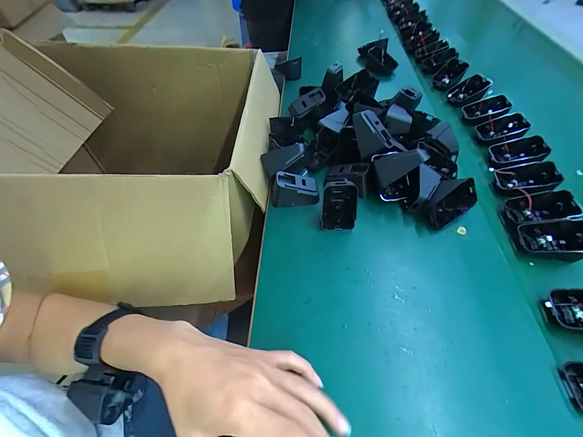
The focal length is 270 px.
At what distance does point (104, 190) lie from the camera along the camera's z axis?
0.323 meters

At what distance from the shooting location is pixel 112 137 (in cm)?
73.5

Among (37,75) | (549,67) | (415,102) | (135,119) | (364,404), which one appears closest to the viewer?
(364,404)

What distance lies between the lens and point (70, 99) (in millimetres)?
567

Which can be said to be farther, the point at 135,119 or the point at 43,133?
the point at 135,119

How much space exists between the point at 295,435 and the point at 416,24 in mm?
852

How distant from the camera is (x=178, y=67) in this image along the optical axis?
58.9 cm

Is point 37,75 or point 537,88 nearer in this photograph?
point 37,75

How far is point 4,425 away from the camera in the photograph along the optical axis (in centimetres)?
24.6

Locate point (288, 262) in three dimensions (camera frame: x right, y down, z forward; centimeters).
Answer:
(-0.4, 5.5, 33.9)

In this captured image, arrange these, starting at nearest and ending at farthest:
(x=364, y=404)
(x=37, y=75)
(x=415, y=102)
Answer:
(x=364, y=404)
(x=415, y=102)
(x=37, y=75)

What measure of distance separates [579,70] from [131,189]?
166.8 centimetres

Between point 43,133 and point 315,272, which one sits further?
point 43,133

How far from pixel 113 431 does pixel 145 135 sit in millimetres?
659

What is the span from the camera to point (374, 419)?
9.47 inches

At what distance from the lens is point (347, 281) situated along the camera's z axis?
0.314m

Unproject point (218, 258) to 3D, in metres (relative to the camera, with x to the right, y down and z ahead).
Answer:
(-0.097, 0.054, 0.358)

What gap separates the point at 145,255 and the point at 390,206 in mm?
339

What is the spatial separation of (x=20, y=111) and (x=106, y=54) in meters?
0.200

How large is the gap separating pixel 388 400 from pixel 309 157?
315mm

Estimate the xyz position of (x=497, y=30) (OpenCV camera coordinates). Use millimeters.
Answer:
(840, -768, 1094)

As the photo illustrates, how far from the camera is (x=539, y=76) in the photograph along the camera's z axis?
117.4cm

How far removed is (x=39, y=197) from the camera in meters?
0.323
